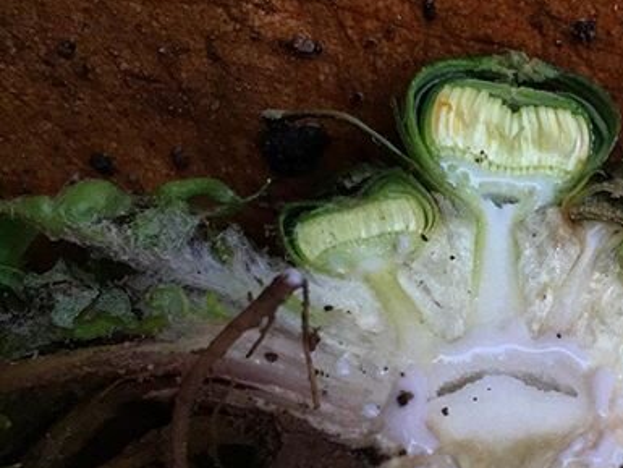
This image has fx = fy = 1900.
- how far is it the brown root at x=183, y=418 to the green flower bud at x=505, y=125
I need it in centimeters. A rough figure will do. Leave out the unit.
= 3
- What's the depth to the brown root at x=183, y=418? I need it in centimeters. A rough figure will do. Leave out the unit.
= 13
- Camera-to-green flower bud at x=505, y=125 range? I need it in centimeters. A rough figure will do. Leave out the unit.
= 13
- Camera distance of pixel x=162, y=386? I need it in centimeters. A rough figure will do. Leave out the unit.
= 14
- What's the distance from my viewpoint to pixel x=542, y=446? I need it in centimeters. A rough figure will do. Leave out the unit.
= 14
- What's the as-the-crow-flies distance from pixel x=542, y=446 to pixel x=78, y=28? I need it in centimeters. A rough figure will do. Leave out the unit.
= 4
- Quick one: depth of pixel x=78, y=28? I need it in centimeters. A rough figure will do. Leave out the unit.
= 13
